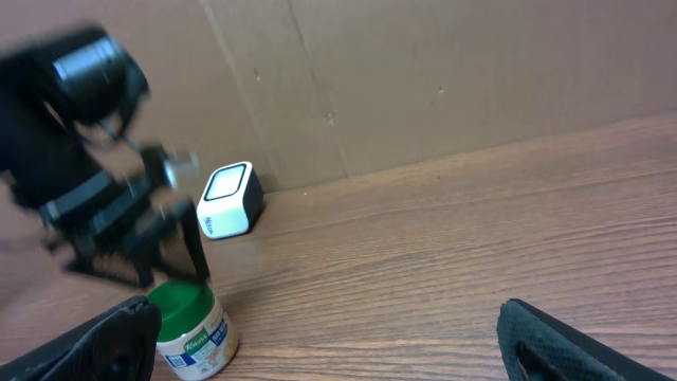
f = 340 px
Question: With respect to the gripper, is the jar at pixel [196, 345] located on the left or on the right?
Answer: left

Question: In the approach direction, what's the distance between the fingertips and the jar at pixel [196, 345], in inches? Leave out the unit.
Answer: 5.8

